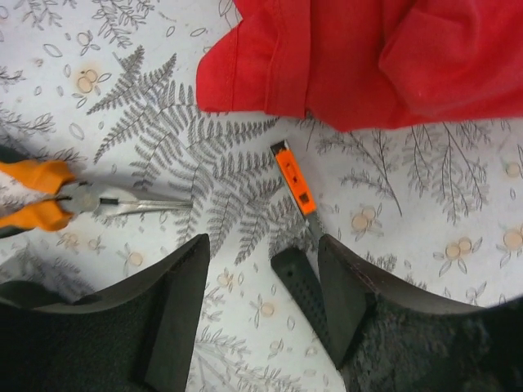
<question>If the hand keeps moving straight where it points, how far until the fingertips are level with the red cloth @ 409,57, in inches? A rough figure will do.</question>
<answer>about 2 inches</answer>
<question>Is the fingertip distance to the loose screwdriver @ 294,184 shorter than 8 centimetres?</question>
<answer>yes</answer>
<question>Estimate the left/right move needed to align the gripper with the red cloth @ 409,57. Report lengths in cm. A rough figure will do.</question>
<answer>right 6 centimetres</answer>
